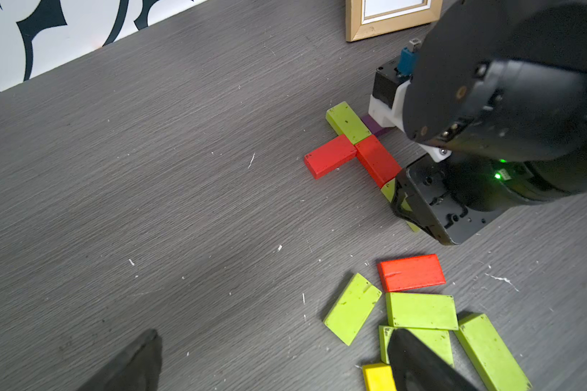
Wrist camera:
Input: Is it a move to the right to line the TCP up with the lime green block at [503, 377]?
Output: Yes
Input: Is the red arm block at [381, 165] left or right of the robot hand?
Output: Right
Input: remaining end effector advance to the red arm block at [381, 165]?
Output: 21.6 cm
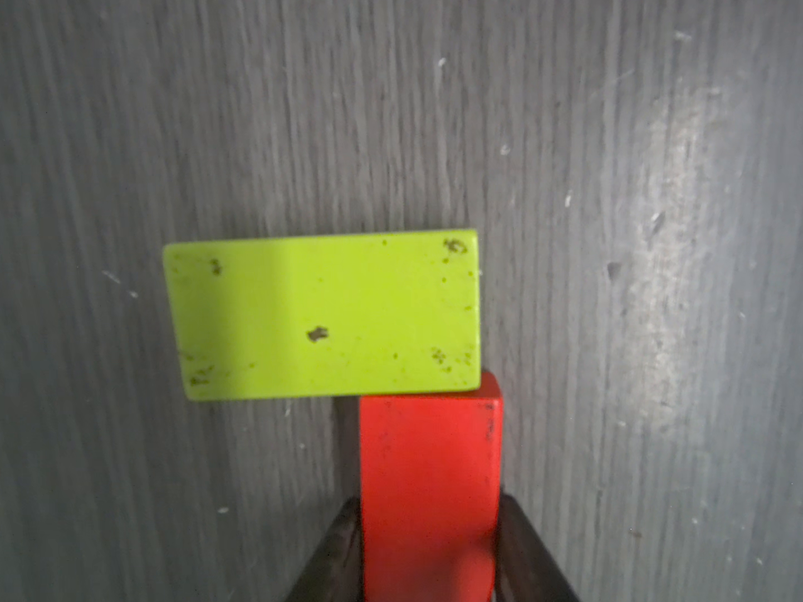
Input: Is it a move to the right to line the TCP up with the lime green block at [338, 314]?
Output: No
